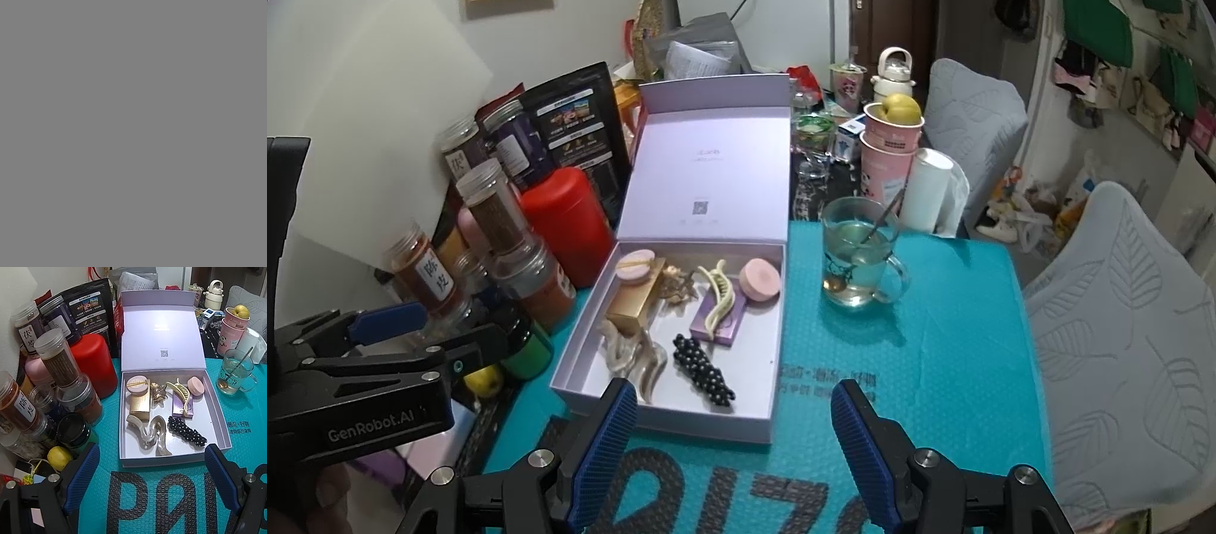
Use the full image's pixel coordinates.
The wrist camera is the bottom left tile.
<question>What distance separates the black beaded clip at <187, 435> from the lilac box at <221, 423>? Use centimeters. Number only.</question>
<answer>8.0</answer>
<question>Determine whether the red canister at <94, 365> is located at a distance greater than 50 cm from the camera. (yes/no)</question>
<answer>no</answer>
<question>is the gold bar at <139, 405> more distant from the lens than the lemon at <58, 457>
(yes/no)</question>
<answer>yes</answer>
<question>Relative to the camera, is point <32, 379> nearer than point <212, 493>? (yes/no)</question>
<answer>no</answer>
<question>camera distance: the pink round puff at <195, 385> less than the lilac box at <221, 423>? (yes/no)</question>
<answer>no</answer>
